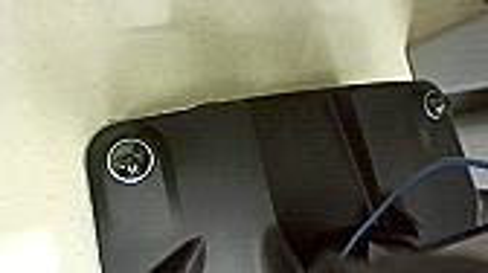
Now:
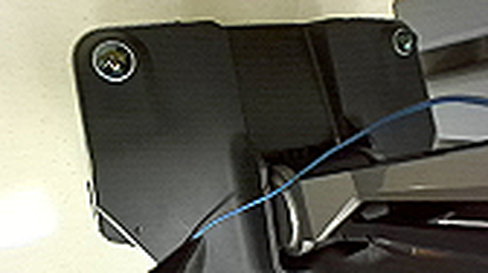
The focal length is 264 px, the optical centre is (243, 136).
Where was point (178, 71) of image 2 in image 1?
[200, 162]
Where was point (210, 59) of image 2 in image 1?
[234, 146]
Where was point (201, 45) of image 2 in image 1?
[224, 131]
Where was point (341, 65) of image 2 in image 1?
[372, 137]
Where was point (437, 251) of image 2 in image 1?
out of view
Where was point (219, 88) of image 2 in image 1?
[245, 178]
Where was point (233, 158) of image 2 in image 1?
[264, 260]
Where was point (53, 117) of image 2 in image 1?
[60, 194]
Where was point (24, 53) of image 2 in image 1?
[32, 129]
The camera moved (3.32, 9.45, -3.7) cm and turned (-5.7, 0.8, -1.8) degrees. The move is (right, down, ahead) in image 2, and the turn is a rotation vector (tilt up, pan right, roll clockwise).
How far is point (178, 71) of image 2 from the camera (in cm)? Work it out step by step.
Same point in image 1: (200, 162)
Lens distortion: small
Without the rotation = (200, 162) rotated by (5.7, -0.8, 1.8) degrees = (196, 134)
Shift in y = 134 - 71 = 63 px
Pixels from centre = 134 - 136 = -2 px
Depth = (focal length × move down - pixels from centre × move ahead) / shift = (264 × 9.45 - (-2) × (-3.7)) / 63 = (2494.8 - 7.4) / 63 = 2487.4 / 63 = 39.5 cm
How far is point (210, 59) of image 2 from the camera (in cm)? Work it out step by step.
Same point in image 1: (234, 146)
Lens distortion: small
Without the rotation = (234, 146) rotated by (5.7, -0.8, 1.8) degrees = (230, 119)
Shift in y = 119 - 59 = 60 px
Pixels from centre = 119 - 136 = -17 px
Depth = (focal length × move down - pixels from centre × move ahead) / shift = (264 × 9.45 - (-17) × (-3.7)) / 60 = (2494.8 - 62.9) / 60 = 2431.9 / 60 = 40.5 cm
